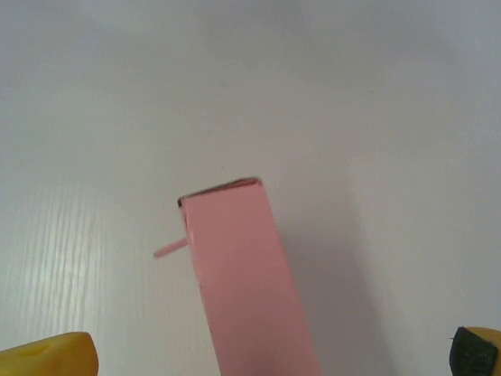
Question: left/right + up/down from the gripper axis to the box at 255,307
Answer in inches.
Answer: left 0.3 and down 0.9

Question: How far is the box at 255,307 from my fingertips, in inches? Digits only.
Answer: 1.9

